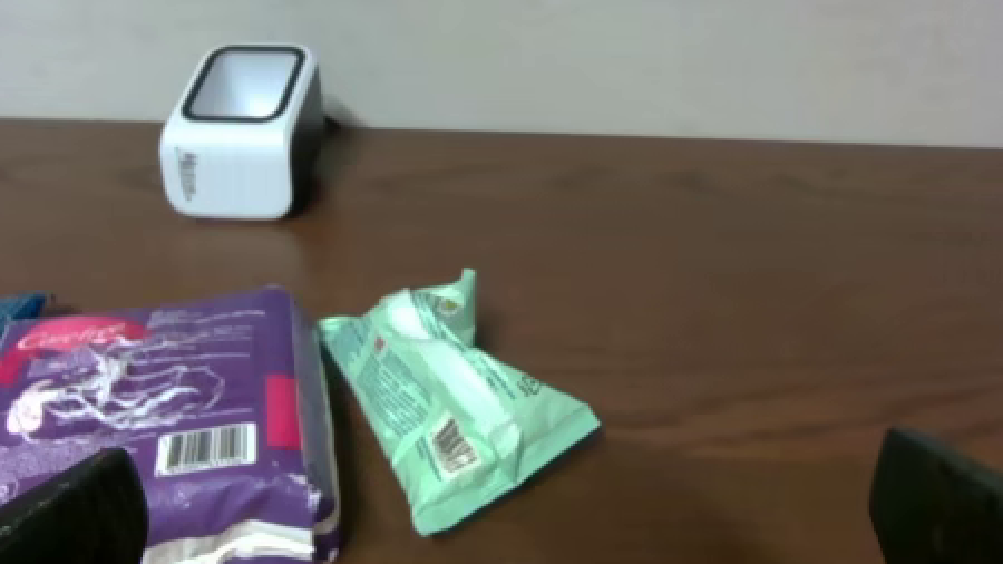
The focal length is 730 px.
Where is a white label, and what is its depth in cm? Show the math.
Position in the image: (219, 446)
Edge pixels: (156, 457), (255, 442)
Size in pixels = sqrt((255 - 156)^2 + (457 - 442)^2) = 100 px
Real size ≈ 3.2 cm
Distance from the camera = focal length * real size / size in pixels = 730 * 3.2 / 100 = 23.4 cm
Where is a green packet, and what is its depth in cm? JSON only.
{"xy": [471, 422], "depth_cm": 28.6}
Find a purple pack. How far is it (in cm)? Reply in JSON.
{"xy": [183, 382], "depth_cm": 26.7}
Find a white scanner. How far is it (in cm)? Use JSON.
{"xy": [244, 130], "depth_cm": 46.1}
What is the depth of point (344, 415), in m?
0.33
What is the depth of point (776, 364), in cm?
36.0
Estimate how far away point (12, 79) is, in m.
0.63
